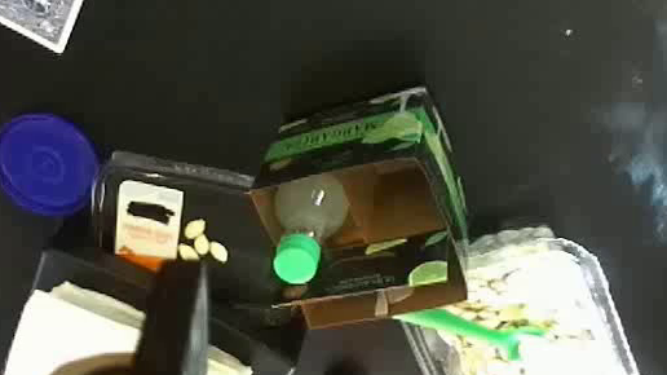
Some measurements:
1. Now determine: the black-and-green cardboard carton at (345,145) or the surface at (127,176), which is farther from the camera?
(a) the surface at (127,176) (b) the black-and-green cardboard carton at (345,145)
a
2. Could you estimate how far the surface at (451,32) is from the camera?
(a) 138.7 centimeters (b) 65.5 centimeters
b
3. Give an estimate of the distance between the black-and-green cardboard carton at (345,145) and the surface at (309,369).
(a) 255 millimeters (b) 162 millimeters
a
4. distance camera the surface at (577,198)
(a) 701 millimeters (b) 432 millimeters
a
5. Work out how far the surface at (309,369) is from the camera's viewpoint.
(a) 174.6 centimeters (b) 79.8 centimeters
b
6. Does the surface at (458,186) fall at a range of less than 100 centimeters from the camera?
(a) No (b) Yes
b
